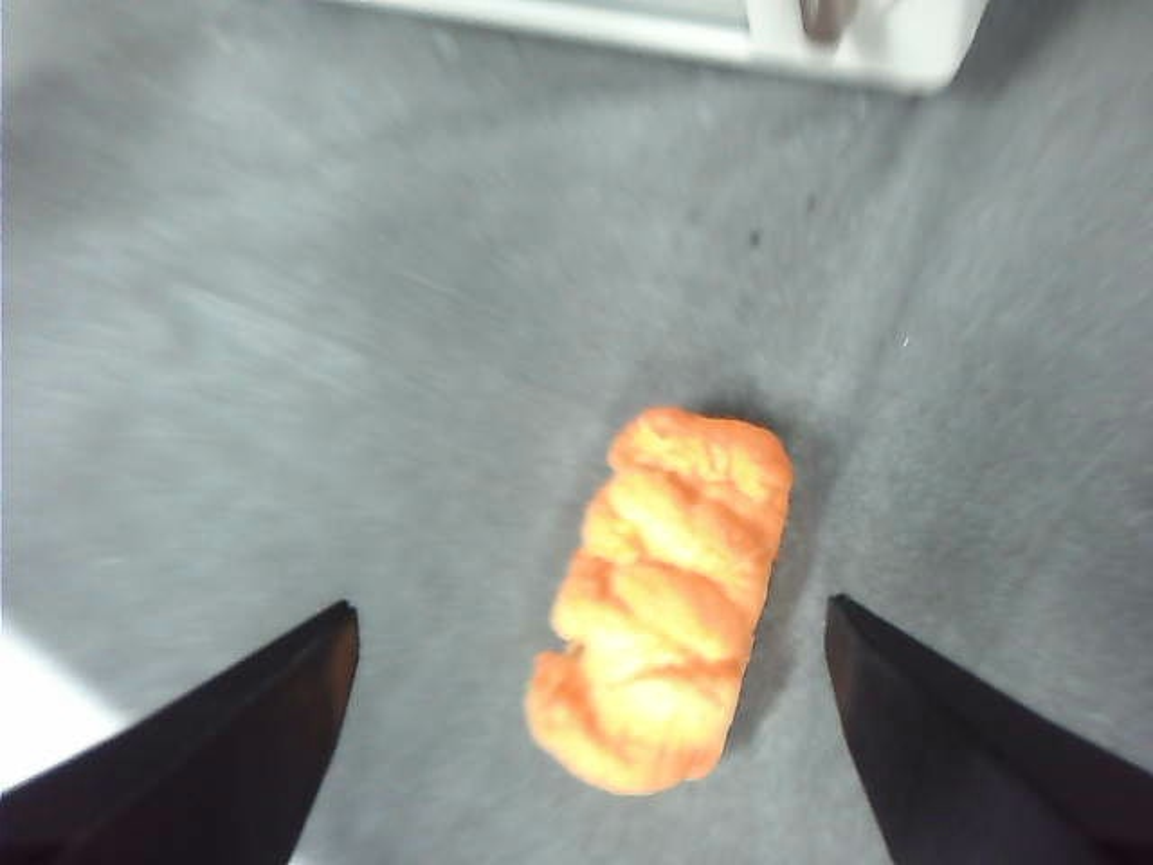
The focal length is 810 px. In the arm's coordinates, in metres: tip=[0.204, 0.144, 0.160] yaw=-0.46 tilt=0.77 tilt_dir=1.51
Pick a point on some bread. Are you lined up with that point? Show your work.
Bread: at (663, 595)
Going straight down, the gripper lands at: (731, 663)
Error right in the image ≈ -0.015 m
Error up in the image ≈ 0.017 m
Image right, in the arm's axes = (cos(yaw), sin(yaw)) = (cos(-0.46), sin(-0.46)) = (0.896, -0.444)
Image up, in the arm's axes = (-sin(yaw), cos(yaw)) = (0.444, 0.896)
Move = error right · image right + error up · image up = -0.015 · (0.896, -0.444) + 0.017 · (0.444, 0.896) = (-0.006, 0.022) m
Target = tip + move = (0.204, 0.144) + (-0.006, 0.022) = (0.198, 0.166) m
Distance to move = √((-0.006)² + 0.022²) = 0.023 m
Lined up (within 0.02 m)? 0.023 ≥ 0.02, so no
